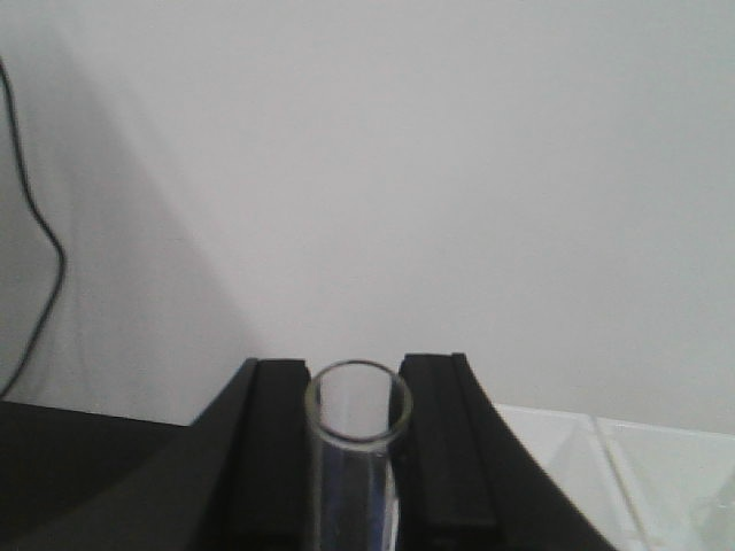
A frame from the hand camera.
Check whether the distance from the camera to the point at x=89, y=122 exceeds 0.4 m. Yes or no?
Yes
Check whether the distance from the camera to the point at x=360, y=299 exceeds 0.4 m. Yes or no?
Yes
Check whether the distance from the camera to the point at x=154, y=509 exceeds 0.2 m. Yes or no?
No
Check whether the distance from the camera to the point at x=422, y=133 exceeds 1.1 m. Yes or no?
No
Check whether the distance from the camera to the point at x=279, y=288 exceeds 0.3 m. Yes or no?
Yes
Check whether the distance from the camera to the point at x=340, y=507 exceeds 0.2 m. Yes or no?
No
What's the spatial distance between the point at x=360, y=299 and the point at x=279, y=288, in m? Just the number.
0.10
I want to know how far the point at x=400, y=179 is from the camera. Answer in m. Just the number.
0.61
